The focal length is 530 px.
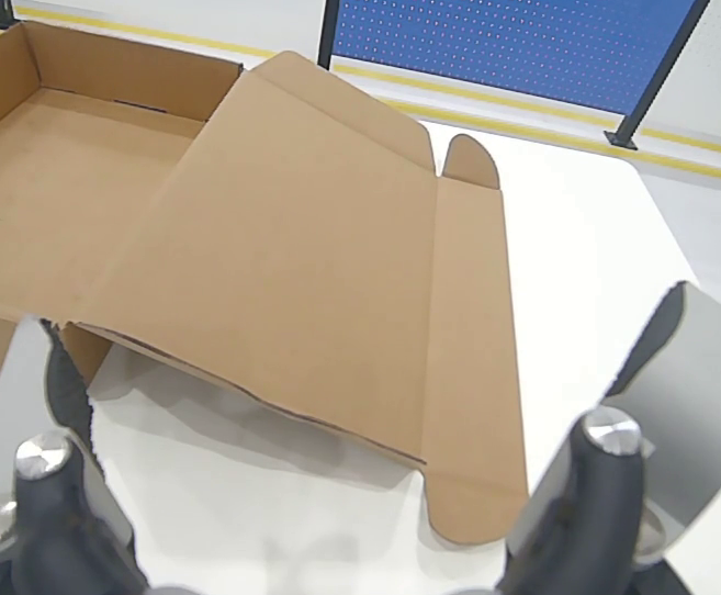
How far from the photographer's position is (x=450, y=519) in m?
0.281

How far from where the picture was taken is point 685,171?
2.397 metres

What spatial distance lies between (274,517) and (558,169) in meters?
0.472

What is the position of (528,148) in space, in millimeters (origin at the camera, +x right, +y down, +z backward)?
(189, -165, -593)

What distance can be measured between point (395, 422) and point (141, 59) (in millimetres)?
400

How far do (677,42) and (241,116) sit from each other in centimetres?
252.1

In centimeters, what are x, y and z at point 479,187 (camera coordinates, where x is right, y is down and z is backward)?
(11.6, -10.6, -51.4)

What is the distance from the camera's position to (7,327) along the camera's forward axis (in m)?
0.249

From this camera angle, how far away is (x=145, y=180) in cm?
43.1

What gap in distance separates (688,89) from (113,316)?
2821 mm

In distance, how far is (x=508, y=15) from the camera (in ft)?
7.312

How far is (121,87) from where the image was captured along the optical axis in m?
0.487

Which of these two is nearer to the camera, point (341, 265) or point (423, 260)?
point (341, 265)

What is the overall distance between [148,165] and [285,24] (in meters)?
2.179

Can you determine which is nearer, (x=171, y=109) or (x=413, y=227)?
(x=413, y=227)

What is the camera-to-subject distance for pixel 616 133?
2.543 metres

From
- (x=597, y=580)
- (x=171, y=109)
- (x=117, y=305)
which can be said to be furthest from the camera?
(x=171, y=109)

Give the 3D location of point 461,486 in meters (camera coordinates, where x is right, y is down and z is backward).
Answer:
(0.058, 0.107, -0.299)

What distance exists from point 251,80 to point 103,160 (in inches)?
5.75

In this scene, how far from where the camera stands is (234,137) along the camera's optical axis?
1.288 ft

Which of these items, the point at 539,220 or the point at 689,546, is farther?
the point at 539,220

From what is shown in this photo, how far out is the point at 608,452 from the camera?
3.08 inches

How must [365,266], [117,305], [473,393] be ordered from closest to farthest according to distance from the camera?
1. [117,305]
2. [473,393]
3. [365,266]
